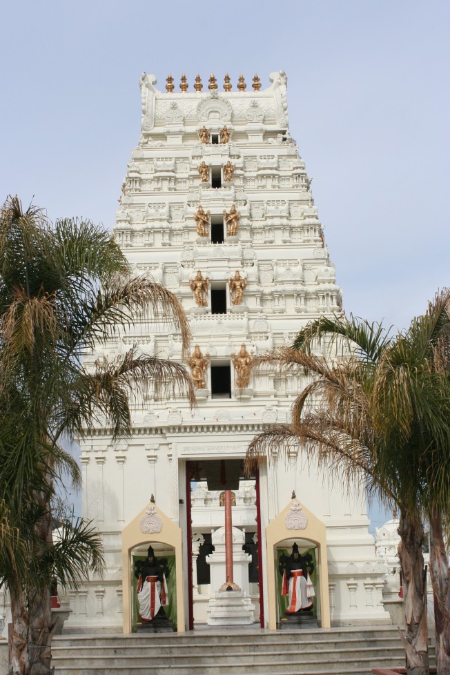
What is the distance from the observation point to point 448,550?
45.1 feet

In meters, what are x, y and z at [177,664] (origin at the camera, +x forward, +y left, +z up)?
(16.62, 0.92, -6.28)

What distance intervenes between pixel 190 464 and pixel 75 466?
10611 mm

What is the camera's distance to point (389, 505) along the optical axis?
41.6ft

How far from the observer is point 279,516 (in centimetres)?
1926

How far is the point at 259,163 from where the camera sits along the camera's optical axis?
2860cm

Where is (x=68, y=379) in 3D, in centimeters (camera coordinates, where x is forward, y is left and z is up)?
(1204, 217, -58)

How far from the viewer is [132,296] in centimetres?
1287

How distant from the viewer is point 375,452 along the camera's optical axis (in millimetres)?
12047

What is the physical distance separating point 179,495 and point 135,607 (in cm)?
334

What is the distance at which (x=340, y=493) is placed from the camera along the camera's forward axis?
21.7 metres

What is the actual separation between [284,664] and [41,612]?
6.24 metres

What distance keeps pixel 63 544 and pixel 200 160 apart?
18444mm

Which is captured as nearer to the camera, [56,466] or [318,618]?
[56,466]

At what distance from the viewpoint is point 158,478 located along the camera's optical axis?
22.0 meters

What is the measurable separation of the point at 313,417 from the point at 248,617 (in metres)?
15.0

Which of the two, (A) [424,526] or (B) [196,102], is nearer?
(A) [424,526]

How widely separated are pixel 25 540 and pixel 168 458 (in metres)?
10.8

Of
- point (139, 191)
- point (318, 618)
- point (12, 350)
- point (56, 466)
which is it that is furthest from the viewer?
point (139, 191)

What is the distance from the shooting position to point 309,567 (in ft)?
63.6

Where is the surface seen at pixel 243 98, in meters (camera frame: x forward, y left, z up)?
(31.16, -0.66, 8.58)

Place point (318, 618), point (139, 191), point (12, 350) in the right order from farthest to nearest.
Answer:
point (139, 191) > point (318, 618) > point (12, 350)
